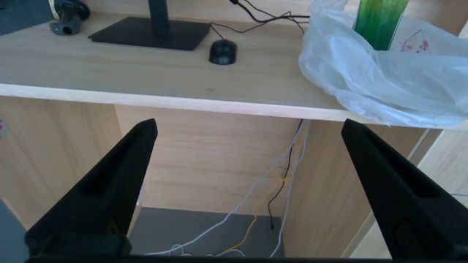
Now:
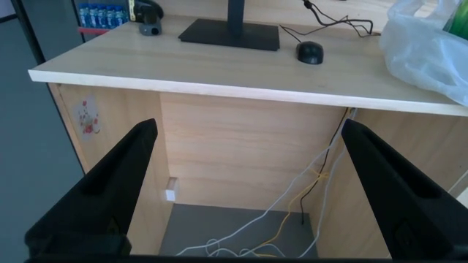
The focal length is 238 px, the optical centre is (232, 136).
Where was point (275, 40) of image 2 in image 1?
[196, 39]
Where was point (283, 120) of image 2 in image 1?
[240, 122]
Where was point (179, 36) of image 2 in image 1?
[90, 36]
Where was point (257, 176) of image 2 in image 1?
[221, 179]
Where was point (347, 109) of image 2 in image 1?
hidden
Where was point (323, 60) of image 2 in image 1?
[236, 60]
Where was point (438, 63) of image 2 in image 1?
[331, 63]
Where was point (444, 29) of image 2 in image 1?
[352, 26]
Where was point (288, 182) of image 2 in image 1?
[254, 185]
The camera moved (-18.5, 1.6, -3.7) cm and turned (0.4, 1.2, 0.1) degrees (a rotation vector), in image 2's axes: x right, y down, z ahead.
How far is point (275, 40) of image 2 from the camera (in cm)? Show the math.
Same point in image 1: (196, 39)
Lens distortion: small
With the camera's turn undone = (196, 39) rotated by (-0.4, -1.2, -0.1) degrees = (191, 41)
Disparity in x = 191 − 275 = -84 px
Pixels from centre = 191 − 232 = -41 px
Depth = (focal length × move right − pixels from centre × move ahead) ÷ disparity = (238 × (-18.5) − (-41) × (-3.7)) ÷ (-84) = (-4403 − 151.7) ÷ (-84) = -4554.7 ÷ (-84) = 54.2 cm
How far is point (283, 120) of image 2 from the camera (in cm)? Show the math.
Same point in image 1: (240, 122)
Lens distortion: small
With the camera's turn undone = (240, 122) rotated by (-0.4, -1.2, -0.1) degrees = (235, 124)
Disparity in x = 235 − 283 = -48 px
Pixels from centre = 235 − 232 = 3 px
Depth = (focal length × move right − pixels from centre × move ahead) ÷ disparity = (238 × (-18.5) − 3 × (-3.7)) ÷ (-48) = (-4403 − (-11.1)) ÷ (-48) = -4391.9 ÷ (-48) = 91.5 cm
